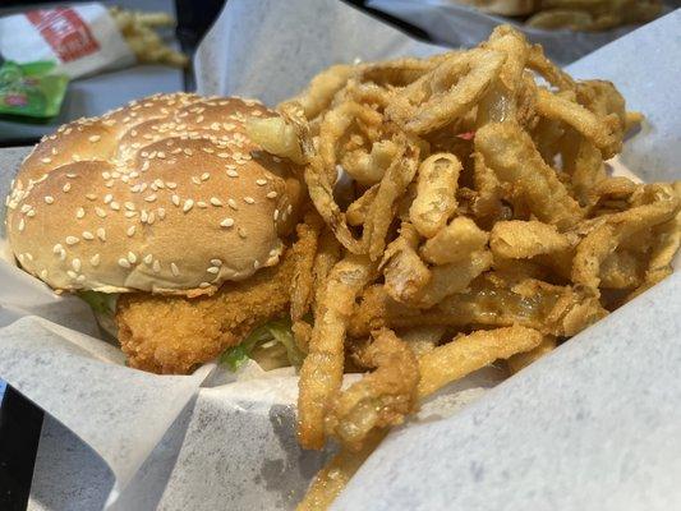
Prompt: If I'm looking through this camera, how far away is the sesame seed bun at (151, 198), in inches?
Response: around 16.2 inches

Prompt: If I'm looking through this camera, how far away is the fried fish fillet at (198, 321), in inches?
Response: around 16.1 inches

Prompt: If I'm looking through this camera, how far away is the spot at pixel (438, 242), in inches?
Response: around 14.7 inches

Prompt: If I'm looking through this camera, how far away is the spot at pixel (481, 426), in inches?
Response: around 13.8 inches

Prompt: If I'm looking through this camera, how far away is the spot at pixel (668, 386), in inches?
Response: around 13.5 inches

Prompt: If I'm looking through this camera, how far away is the spot at pixel (159, 196), in inches?
Response: around 16.2 inches

